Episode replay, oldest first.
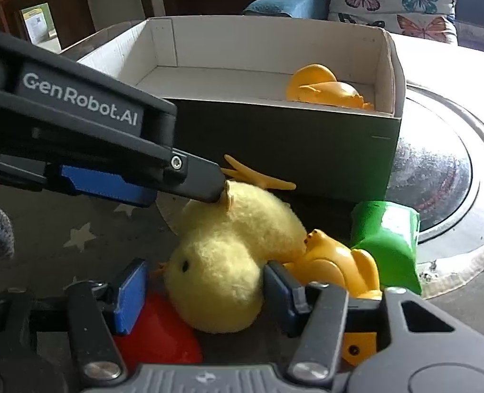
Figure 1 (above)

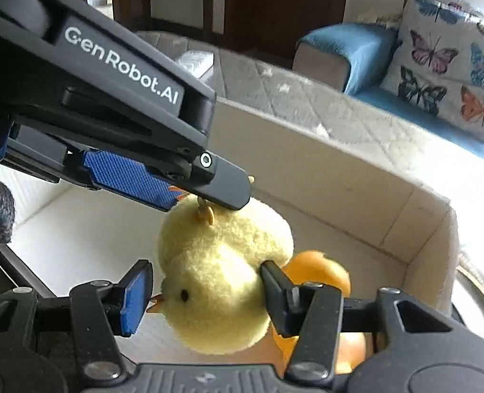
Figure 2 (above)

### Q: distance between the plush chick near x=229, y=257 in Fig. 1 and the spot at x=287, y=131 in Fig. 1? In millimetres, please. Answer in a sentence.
The plush chick near x=229, y=257 in Fig. 1 and the spot at x=287, y=131 in Fig. 1 sit about 105mm from each other.

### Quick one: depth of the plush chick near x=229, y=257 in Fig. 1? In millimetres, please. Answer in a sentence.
The plush chick near x=229, y=257 in Fig. 1 sits 138mm from the camera.

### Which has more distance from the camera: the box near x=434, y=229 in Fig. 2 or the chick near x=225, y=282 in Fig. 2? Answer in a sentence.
Between the box near x=434, y=229 in Fig. 2 and the chick near x=225, y=282 in Fig. 2, the one that lies farther from the camera is the box.

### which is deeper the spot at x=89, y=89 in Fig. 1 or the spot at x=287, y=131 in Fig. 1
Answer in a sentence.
Of the spot at x=89, y=89 in Fig. 1 and the spot at x=287, y=131 in Fig. 1, the more remote from the camera is the spot at x=287, y=131 in Fig. 1.

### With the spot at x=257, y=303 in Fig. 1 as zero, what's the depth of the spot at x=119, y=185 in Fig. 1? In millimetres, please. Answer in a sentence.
Behind the spot at x=257, y=303 in Fig. 1, at a greater camera distance, sits the spot at x=119, y=185 in Fig. 1, by 43mm.

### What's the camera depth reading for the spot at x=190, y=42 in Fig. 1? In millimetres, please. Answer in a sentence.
Seen from the camera, the spot at x=190, y=42 in Fig. 1 lies at a depth of 391mm.

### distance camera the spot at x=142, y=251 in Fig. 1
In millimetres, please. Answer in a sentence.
The spot at x=142, y=251 in Fig. 1 appears at a camera distance of 219mm.

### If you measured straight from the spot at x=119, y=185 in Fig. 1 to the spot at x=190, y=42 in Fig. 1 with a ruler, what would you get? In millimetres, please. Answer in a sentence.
The estimated distance from the spot at x=190, y=42 in Fig. 1 to the spot at x=119, y=185 in Fig. 1 is 276mm.

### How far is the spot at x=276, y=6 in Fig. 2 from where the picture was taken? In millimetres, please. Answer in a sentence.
The distance between the lens and the spot at x=276, y=6 in Fig. 2 is 2081mm.

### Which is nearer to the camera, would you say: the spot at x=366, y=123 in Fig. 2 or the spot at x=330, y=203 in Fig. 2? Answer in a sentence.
The spot at x=366, y=123 in Fig. 2 and the spot at x=330, y=203 in Fig. 2 differ in depth, and the closer of them is the spot at x=330, y=203 in Fig. 2.

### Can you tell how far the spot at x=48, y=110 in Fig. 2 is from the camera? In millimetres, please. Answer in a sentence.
The spot at x=48, y=110 in Fig. 2 is at a depth of 76mm.

